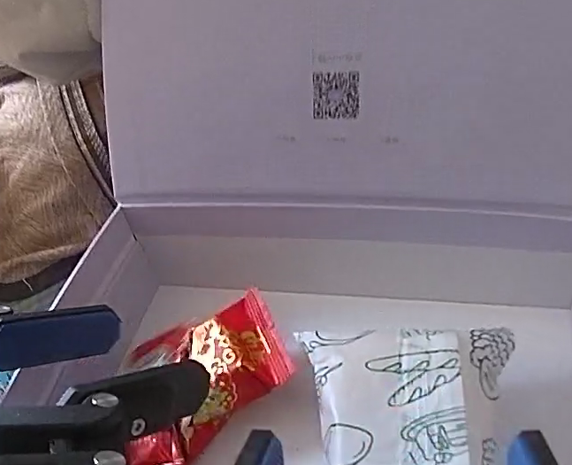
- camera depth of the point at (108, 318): 7.6 in
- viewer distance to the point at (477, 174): 8.1 in
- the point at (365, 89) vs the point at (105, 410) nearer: the point at (105, 410)
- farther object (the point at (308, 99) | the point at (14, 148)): the point at (14, 148)
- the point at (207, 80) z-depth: 8.9 in
